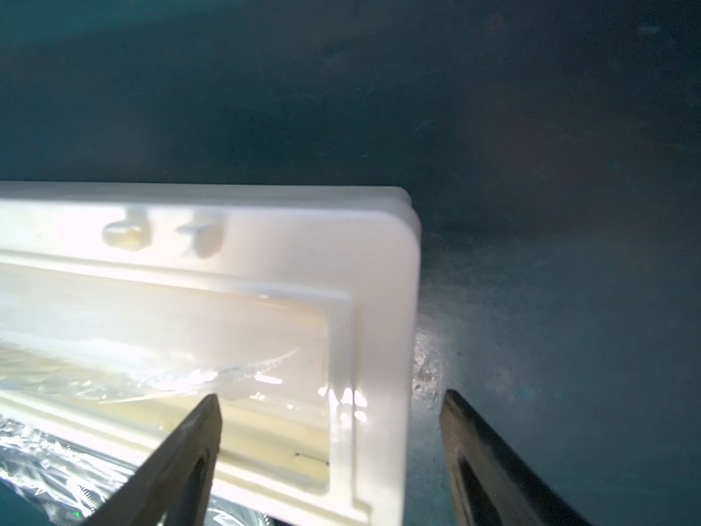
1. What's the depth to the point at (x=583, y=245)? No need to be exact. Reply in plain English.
About 124mm.
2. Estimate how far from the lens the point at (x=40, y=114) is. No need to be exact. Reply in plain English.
I'd estimate 155mm.
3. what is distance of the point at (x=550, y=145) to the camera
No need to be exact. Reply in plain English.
I'd estimate 116mm.
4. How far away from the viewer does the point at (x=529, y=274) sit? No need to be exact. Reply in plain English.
Approximately 131mm.
